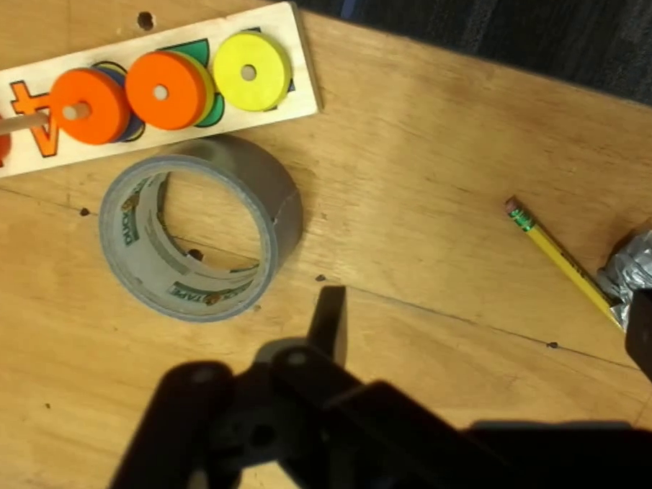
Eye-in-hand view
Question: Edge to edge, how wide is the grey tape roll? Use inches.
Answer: 3.4in

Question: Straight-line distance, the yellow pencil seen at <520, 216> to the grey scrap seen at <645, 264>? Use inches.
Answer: 2.6in

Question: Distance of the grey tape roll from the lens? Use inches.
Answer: 11.5in

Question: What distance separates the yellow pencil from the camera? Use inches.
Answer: 11.0in

